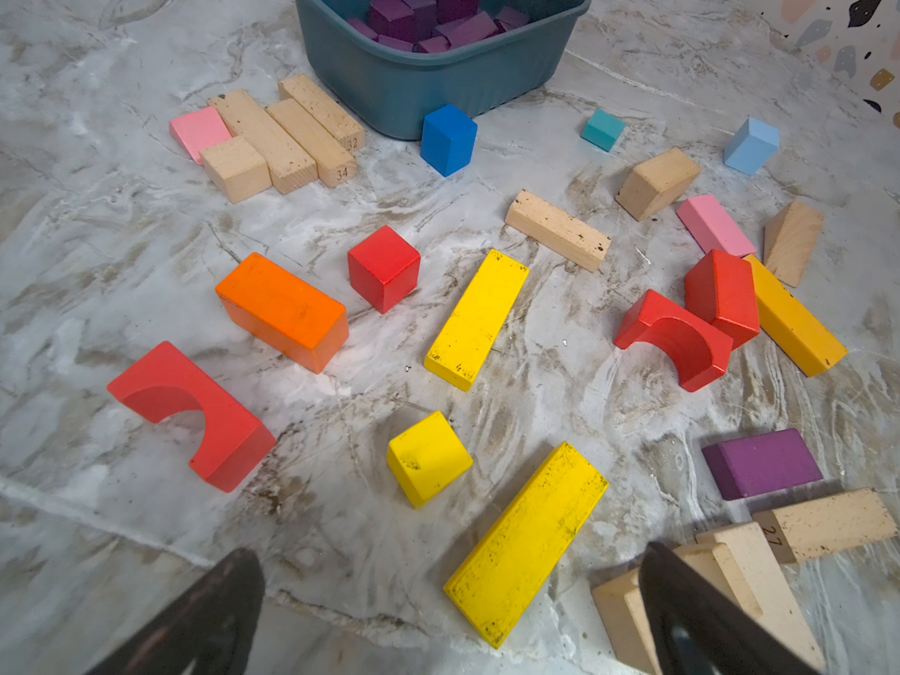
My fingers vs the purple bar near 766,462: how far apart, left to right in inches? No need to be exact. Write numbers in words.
seven inches to the right
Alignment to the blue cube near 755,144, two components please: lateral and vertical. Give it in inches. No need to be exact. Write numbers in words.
eleven inches to the right; three inches up
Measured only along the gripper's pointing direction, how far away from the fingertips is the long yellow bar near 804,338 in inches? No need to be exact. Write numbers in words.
seven inches
